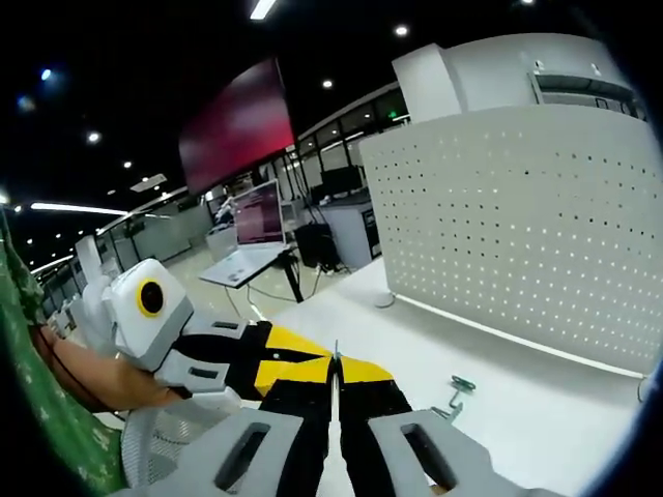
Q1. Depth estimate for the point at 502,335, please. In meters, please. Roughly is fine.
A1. It's about 0.29 meters away.

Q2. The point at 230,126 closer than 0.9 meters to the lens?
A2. yep

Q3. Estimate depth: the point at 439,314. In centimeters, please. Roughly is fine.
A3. I'd estimate 41 centimeters.

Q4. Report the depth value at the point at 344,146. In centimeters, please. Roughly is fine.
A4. I'd say 427 centimeters.

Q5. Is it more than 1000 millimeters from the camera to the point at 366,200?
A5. yep

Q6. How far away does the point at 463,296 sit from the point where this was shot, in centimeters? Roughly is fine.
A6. About 35 centimeters.

